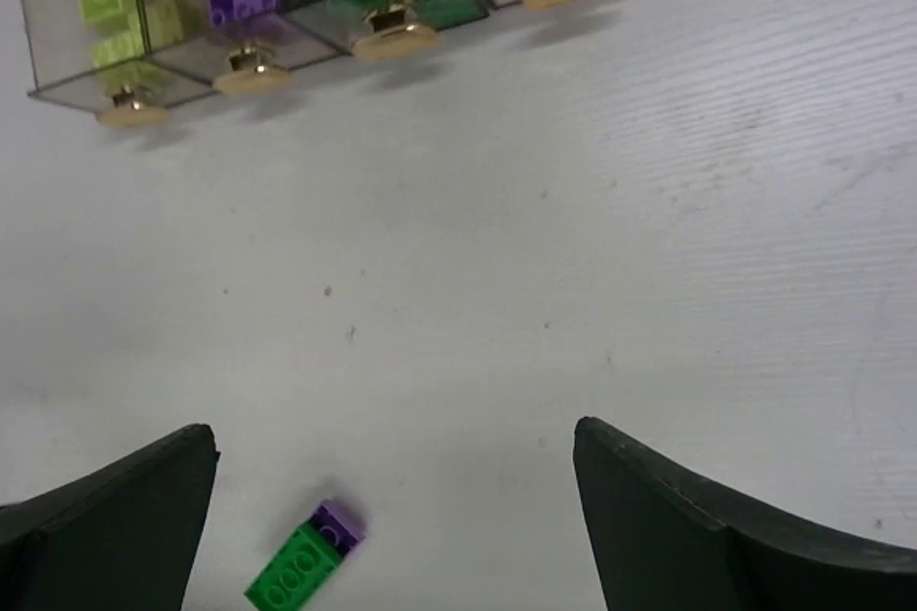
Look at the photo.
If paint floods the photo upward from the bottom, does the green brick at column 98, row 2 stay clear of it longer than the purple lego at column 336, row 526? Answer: Yes.
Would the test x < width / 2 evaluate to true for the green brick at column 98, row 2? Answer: Yes.
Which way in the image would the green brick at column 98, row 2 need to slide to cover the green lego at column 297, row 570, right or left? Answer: Right.
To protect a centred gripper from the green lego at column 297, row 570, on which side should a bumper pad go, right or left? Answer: Left.
